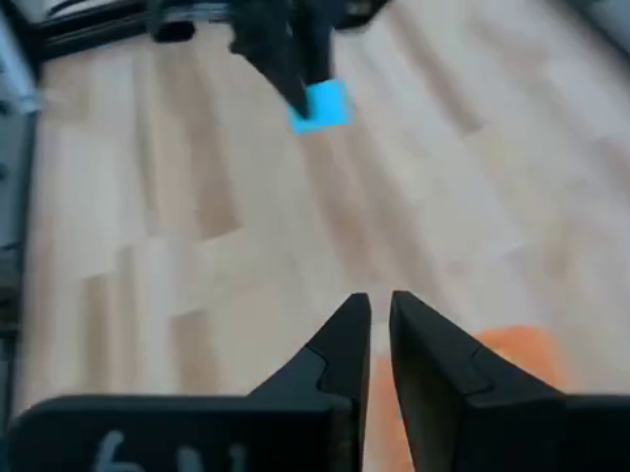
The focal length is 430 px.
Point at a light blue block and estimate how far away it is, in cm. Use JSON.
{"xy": [330, 113], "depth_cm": 29.8}
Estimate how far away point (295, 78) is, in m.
0.29
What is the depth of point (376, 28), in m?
0.61
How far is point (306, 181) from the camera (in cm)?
47.9
